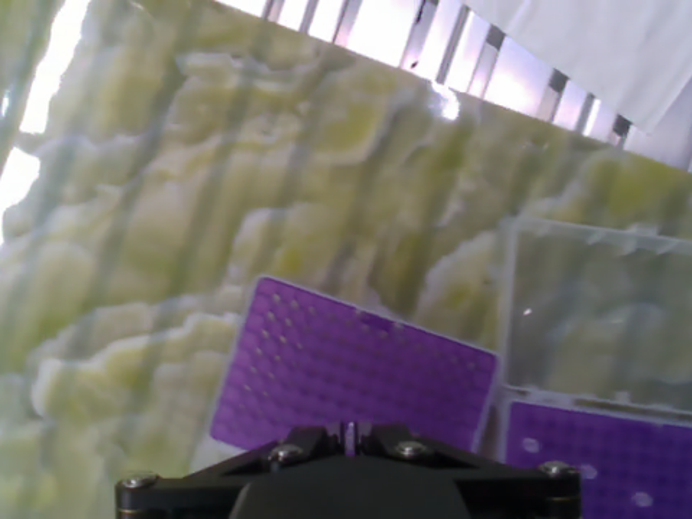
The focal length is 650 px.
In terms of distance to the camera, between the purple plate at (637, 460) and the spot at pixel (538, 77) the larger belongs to the spot at pixel (538, 77).
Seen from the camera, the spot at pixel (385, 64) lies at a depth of 35.3 centimetres.
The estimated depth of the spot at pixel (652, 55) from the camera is 34.9 centimetres.
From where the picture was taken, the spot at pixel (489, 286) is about 35.0 centimetres away.
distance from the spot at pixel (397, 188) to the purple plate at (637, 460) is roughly 17.7 centimetres
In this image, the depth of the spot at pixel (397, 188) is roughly 35.2 centimetres.
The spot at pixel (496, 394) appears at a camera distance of 32.0 centimetres.
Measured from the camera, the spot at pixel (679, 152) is 34.9 centimetres away.
